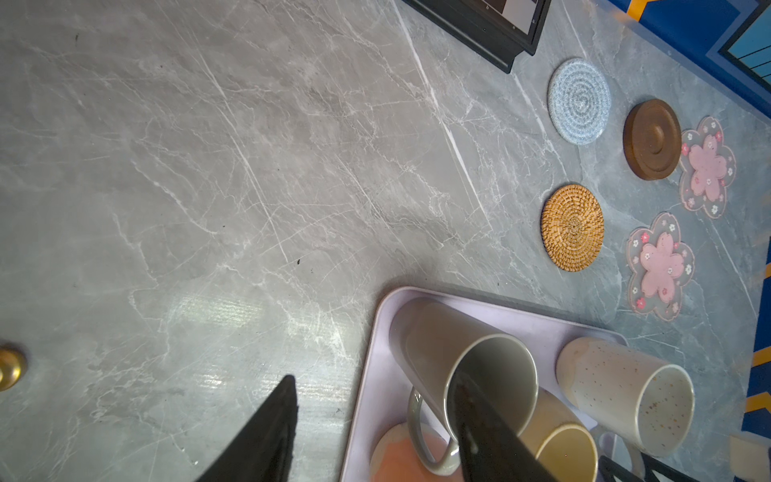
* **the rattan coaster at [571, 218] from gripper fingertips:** 374mm
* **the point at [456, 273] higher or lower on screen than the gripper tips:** higher
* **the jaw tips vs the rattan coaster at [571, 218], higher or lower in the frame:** lower
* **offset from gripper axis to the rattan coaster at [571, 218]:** right: 258mm / down: 53mm
